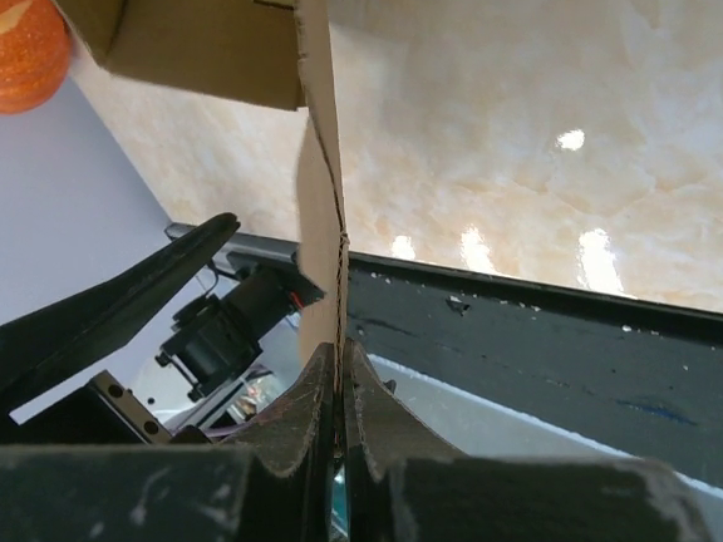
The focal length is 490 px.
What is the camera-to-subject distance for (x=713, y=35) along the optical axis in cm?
16.4

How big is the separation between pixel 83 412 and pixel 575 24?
0.786 feet

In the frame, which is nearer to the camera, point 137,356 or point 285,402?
point 285,402

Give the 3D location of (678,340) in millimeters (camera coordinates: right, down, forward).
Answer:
(160, 35, 248)

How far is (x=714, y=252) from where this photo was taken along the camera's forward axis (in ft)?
0.687

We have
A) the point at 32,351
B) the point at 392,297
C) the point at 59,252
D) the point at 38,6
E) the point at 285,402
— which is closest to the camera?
the point at 285,402

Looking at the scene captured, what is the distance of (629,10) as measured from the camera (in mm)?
175

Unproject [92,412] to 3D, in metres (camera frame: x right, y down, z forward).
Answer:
(-0.104, 0.055, 0.186)

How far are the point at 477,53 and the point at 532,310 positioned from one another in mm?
159

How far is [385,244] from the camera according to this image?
37.7 cm

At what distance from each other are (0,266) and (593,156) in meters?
0.710

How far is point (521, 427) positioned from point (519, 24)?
311 millimetres

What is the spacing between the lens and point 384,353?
49.0 cm

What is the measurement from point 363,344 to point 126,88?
372mm

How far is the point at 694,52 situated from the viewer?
17.0cm

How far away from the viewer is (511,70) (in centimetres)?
21.9

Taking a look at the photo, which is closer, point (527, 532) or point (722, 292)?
point (527, 532)

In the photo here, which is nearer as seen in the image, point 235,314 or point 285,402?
point 285,402

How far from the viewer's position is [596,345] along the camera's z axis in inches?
11.35

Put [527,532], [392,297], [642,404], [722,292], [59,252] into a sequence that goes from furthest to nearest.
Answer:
[59,252] > [392,297] > [642,404] > [722,292] > [527,532]

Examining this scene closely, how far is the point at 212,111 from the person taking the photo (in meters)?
0.427

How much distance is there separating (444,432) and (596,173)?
14.48 inches

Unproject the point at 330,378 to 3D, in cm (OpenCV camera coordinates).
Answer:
(-0.7, 2.4, 11.0)
